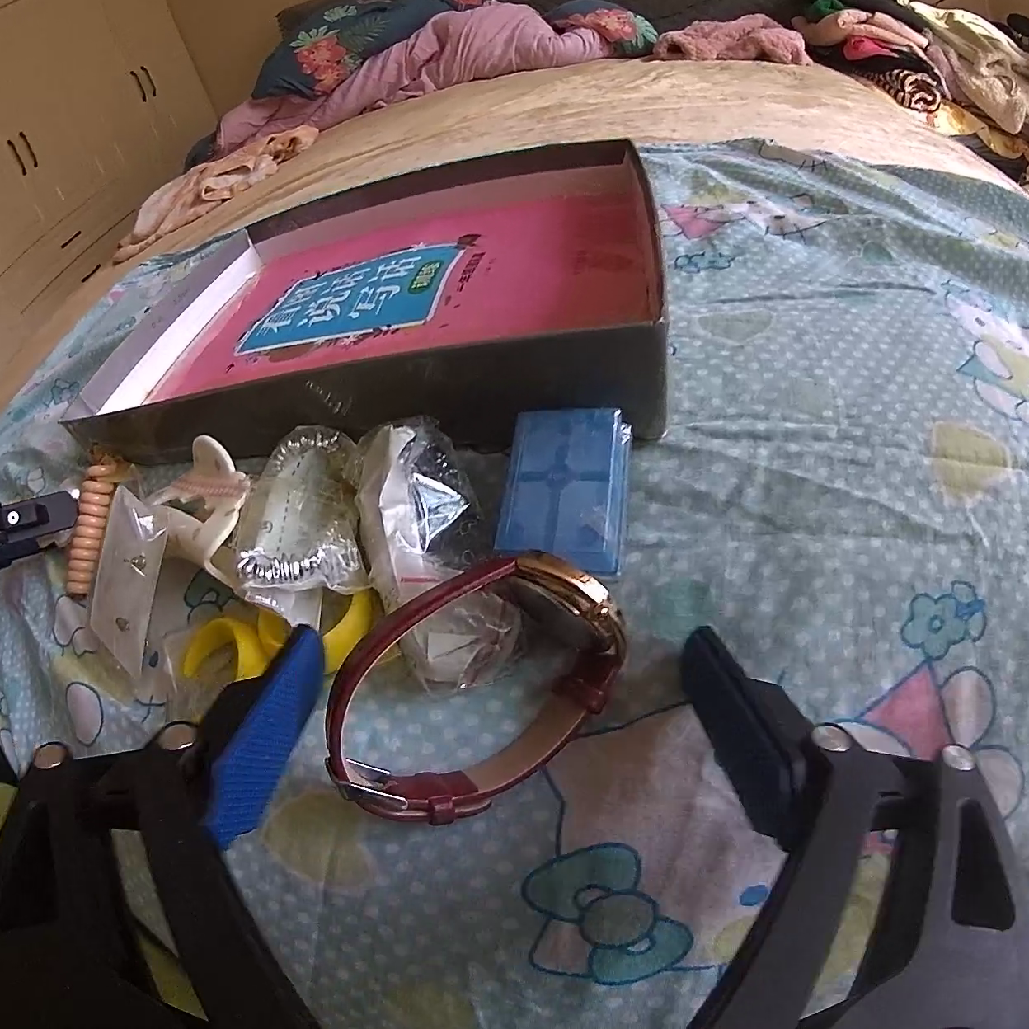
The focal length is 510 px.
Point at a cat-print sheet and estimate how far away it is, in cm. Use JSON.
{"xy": [904, 483], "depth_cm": 11.3}
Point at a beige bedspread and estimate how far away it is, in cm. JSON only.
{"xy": [688, 100], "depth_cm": 48.6}
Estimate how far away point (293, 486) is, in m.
0.142
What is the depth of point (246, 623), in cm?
13.4
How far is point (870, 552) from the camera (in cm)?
10.8
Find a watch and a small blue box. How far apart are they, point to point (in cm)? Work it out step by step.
Watch: pixel (570, 603), depth: about 10.7 cm
Small blue box: pixel (565, 495), depth: about 12.5 cm
Gap in the image plane: about 2.3 cm
Depth gap = 12.5 - 10.7 = 1.8 cm
Distance = sqrt(gap in the image plane^2 + depth gap^2) = sqrt(2.3^2 + 1.8^2) = 2.9 cm
